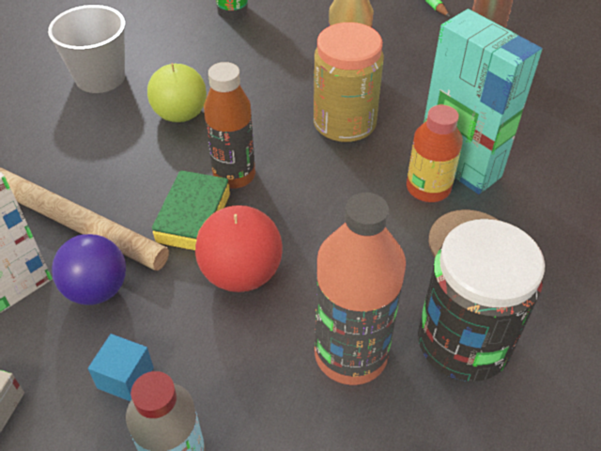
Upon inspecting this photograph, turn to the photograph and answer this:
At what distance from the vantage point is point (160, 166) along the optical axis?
0.79 meters

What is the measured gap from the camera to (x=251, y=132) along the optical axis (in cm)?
73.0

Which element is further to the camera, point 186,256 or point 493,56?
point 186,256

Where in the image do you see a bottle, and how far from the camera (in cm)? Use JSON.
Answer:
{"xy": [435, 155], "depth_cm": 70.5}

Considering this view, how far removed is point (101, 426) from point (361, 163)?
0.40 meters

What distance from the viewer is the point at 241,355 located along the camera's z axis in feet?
2.08

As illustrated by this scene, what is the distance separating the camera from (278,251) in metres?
0.65

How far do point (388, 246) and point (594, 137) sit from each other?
1.454ft

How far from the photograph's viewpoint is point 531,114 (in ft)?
2.79

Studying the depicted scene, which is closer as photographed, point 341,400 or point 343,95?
point 341,400

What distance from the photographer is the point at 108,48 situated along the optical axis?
32.54 inches

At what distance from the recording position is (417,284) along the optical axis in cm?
68.6

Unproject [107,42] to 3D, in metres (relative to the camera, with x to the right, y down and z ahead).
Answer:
(-0.227, -0.215, 0.819)

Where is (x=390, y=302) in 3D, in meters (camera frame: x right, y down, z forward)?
(0.069, 0.058, 0.531)

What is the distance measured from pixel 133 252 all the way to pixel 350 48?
311mm

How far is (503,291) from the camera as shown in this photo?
1.713 ft

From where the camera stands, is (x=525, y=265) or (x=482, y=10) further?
(x=482, y=10)

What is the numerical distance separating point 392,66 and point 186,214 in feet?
1.21
